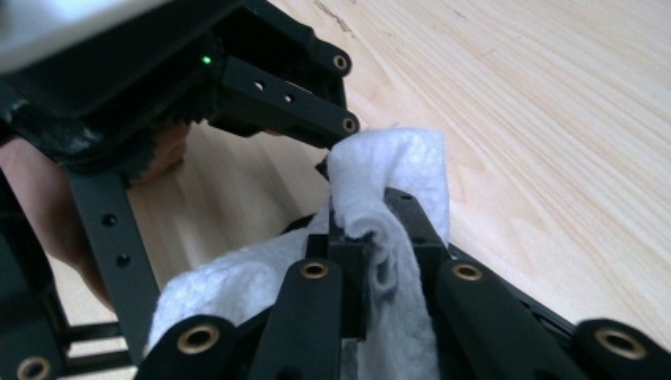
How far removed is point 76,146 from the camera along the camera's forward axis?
0.075m

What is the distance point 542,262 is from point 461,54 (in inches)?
5.65

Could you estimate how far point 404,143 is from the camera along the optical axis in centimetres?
8.7

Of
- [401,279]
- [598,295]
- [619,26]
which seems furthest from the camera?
[619,26]

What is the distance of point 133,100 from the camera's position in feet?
0.268

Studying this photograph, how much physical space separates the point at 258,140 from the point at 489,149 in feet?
0.407

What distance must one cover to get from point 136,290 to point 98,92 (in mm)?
46

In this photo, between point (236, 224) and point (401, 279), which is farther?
point (236, 224)

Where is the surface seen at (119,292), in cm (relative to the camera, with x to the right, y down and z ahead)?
(-5.0, 2.4, 8.0)

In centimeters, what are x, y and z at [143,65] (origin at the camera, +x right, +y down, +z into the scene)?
(-4.3, -2.8, 7.7)

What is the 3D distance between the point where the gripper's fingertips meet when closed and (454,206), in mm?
71

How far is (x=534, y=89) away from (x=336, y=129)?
0.513ft

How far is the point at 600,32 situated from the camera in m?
0.239

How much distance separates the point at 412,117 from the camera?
0.195m

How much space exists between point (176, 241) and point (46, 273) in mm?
79

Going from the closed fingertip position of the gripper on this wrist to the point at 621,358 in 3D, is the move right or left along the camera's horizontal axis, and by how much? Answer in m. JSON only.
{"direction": "right", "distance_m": 0.033}

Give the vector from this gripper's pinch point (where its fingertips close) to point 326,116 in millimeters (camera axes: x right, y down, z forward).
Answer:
(-12, -31, 2)

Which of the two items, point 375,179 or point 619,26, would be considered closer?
point 375,179

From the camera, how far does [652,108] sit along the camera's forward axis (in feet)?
0.652

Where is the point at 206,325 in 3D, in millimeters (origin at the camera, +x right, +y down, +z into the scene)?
(-22, 23, 58)

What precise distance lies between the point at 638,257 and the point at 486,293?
0.139m

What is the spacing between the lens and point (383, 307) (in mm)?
69

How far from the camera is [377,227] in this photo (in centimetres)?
7.1

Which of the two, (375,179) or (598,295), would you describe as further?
(598,295)

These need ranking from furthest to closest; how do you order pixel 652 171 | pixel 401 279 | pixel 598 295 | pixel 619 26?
pixel 619 26 > pixel 652 171 > pixel 598 295 > pixel 401 279

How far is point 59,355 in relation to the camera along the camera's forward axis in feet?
0.244

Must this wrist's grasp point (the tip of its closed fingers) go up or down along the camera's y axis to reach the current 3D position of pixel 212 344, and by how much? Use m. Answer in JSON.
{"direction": "down", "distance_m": 0.017}
